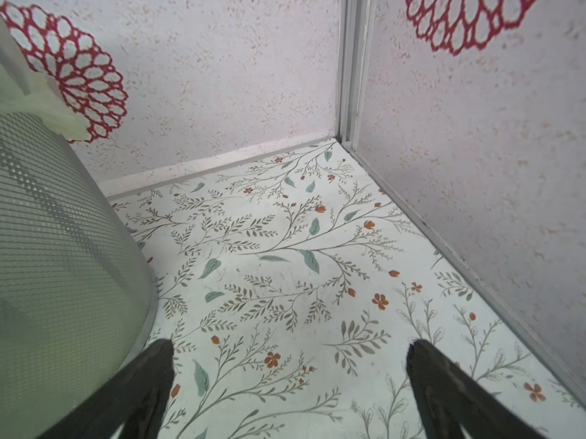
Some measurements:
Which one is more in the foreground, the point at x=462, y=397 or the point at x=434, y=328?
the point at x=462, y=397

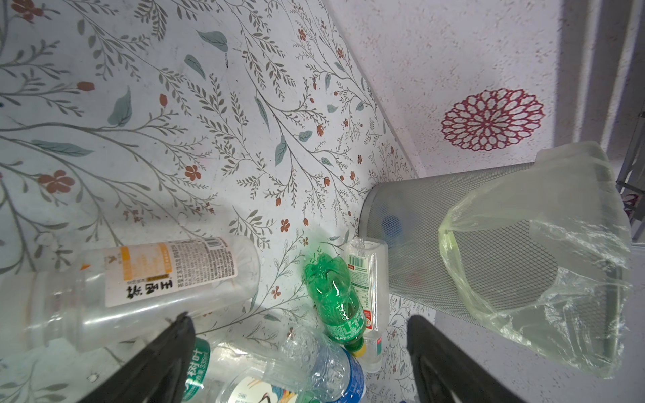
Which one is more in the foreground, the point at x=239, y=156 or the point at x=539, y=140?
the point at x=239, y=156

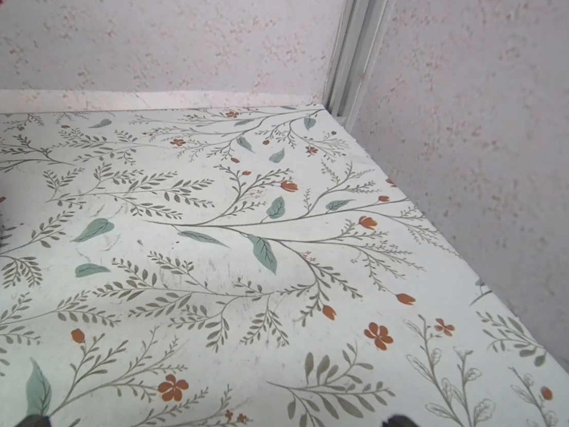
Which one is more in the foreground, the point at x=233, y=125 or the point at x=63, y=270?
the point at x=63, y=270

